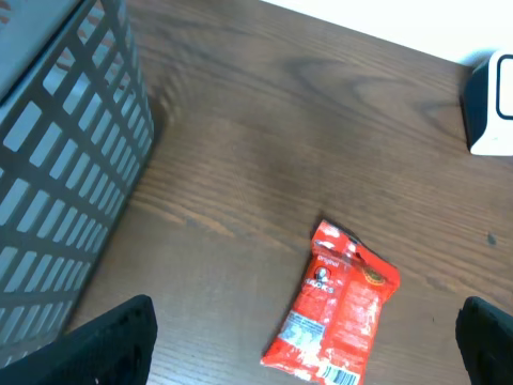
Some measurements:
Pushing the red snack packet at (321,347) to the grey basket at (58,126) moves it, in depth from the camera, closer
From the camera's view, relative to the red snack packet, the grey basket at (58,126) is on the left.
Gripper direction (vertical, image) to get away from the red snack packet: up.
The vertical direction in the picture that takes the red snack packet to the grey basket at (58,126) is up.
